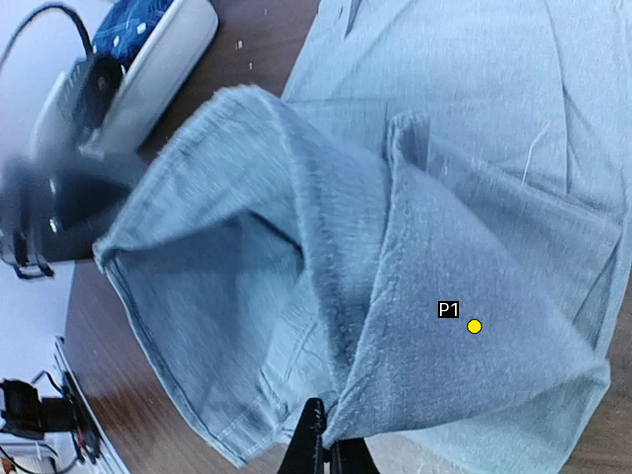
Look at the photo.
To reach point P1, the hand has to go right.
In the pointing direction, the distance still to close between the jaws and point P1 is 12 mm.
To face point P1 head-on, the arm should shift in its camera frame up.
